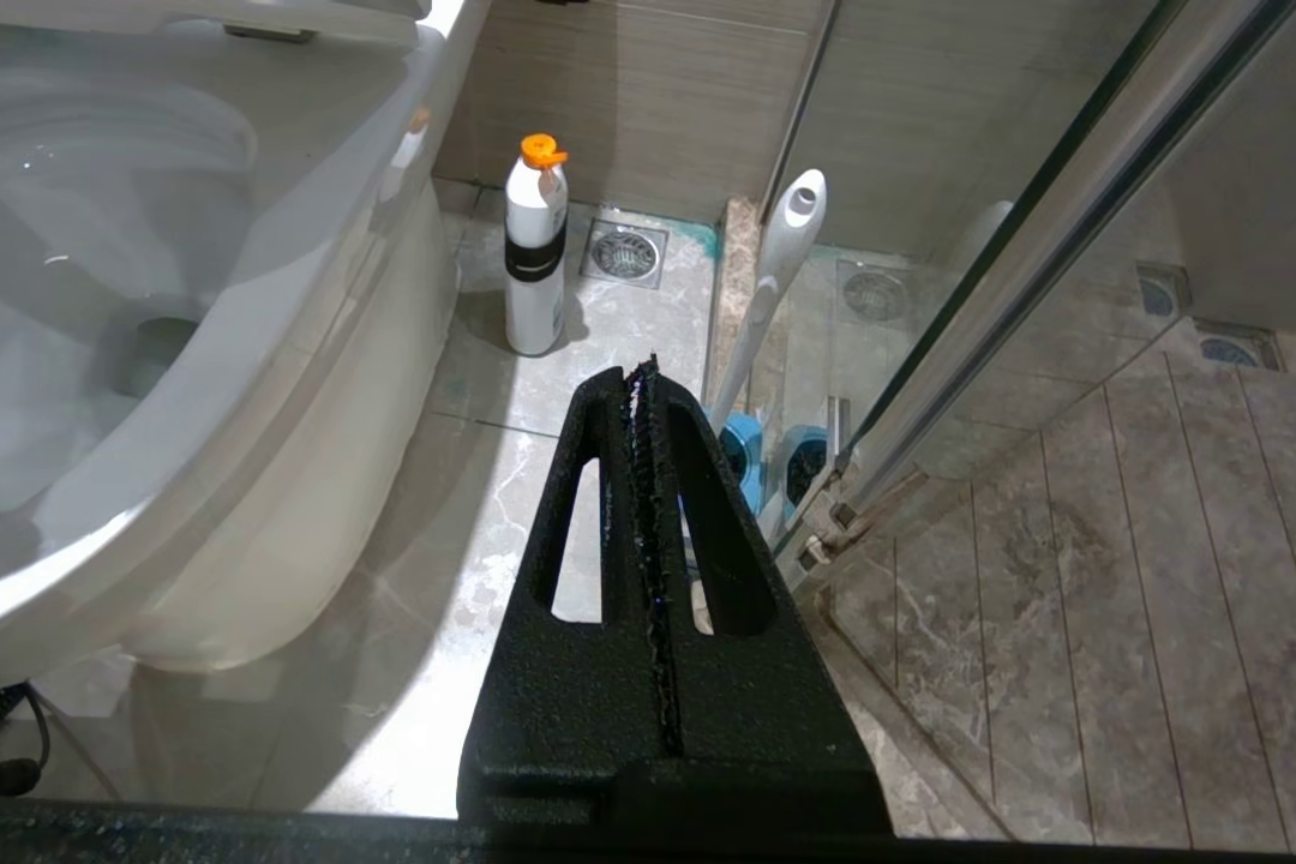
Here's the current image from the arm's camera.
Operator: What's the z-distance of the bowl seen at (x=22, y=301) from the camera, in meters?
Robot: 0.580 meters, roughly.
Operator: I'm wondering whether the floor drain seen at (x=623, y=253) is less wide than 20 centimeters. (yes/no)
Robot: Yes.
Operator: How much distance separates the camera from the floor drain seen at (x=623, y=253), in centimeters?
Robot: Estimated at 99.1 centimeters.
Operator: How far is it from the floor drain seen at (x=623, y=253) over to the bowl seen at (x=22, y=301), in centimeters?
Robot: About 65.2 centimeters apart.
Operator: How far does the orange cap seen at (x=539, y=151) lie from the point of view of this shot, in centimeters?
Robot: It's roughly 68.0 centimeters from the lens.
